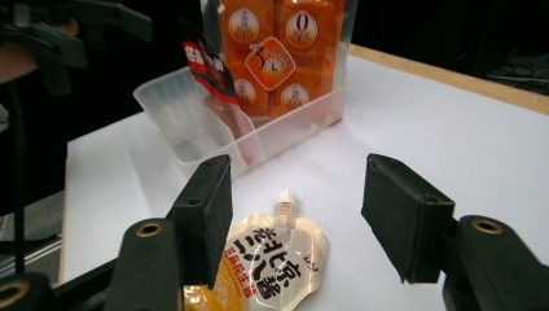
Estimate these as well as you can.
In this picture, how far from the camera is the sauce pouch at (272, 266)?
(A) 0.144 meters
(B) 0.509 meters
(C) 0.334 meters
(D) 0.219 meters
D
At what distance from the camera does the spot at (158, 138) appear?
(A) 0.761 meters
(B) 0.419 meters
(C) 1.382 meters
B
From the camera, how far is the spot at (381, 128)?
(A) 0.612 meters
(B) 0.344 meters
B
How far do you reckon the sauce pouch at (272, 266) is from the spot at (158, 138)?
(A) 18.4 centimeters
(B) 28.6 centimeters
B
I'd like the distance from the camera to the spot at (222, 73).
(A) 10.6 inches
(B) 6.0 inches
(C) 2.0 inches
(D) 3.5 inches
A
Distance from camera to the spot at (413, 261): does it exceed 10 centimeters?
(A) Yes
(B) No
B
